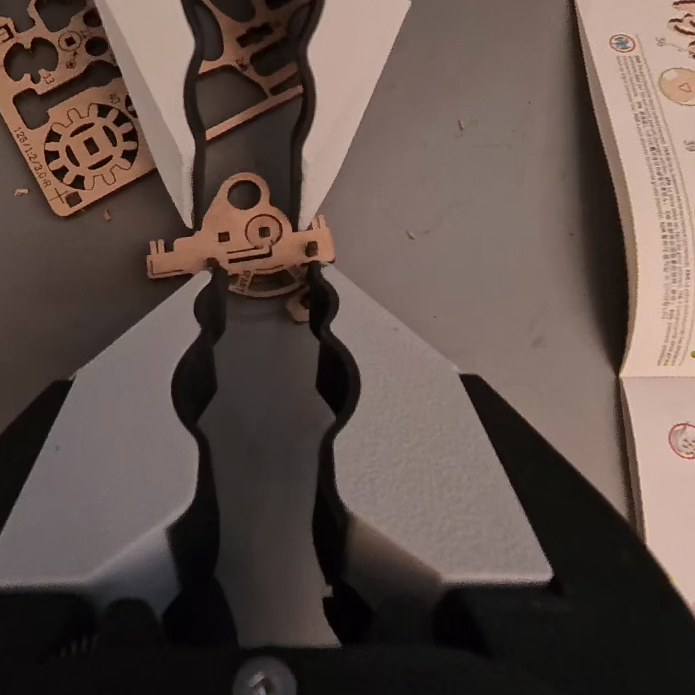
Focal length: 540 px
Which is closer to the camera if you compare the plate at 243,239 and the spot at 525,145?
plate at 243,239
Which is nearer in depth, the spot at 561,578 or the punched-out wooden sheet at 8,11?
spot at 561,578
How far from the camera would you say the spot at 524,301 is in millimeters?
175
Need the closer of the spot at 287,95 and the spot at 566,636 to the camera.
spot at 566,636
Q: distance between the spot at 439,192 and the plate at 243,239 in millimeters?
66
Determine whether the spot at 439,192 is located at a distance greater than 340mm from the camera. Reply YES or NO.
NO
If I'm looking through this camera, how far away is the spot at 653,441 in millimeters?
170
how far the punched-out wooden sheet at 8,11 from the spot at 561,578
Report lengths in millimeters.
228
